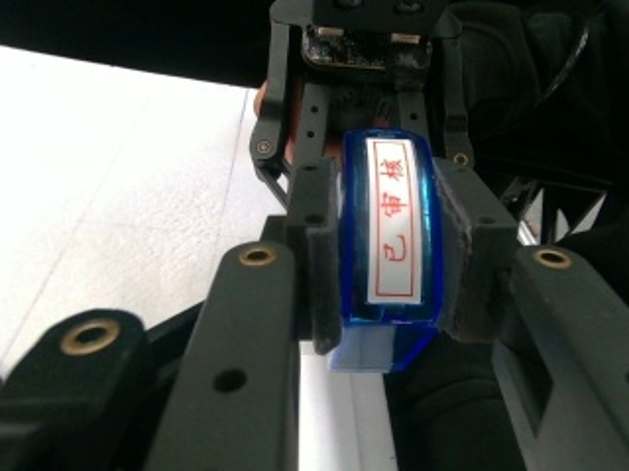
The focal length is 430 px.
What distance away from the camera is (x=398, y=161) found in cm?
8.6

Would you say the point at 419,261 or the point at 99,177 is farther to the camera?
the point at 99,177

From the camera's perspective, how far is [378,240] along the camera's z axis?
0.267 feet

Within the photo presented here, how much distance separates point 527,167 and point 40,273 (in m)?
0.367

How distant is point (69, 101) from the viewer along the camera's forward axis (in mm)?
411

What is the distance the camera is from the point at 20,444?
0.044m

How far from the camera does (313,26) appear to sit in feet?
0.516

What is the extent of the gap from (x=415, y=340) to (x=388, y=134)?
0.046m

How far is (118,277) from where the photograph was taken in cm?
27.5

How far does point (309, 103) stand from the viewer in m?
0.156

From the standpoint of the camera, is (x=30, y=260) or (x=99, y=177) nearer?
(x=30, y=260)

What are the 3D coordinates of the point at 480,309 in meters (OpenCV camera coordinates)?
(0.034, 0.015, 0.084)

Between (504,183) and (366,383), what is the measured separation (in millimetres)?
233

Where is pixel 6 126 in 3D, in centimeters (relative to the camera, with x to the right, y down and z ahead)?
(-24.7, -8.8, 36.6)

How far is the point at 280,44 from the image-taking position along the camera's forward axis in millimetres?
158

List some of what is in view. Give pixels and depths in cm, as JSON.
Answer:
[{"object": "blue stamp", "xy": [392, 244], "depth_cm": 8.1}]

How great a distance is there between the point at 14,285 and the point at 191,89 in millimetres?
283

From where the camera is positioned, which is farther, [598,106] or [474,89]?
[598,106]
